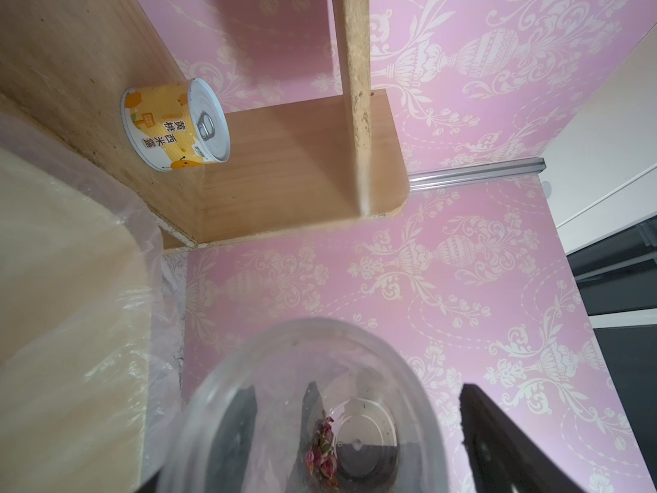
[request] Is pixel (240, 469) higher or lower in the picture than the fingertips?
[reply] Lower.
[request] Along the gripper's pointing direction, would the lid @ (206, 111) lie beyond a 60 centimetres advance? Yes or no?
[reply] No.
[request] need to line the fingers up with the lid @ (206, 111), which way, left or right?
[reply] left
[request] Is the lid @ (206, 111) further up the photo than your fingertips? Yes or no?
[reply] Yes.
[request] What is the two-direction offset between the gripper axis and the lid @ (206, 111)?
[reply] 15.0 centimetres to the left, 7.2 centimetres up.
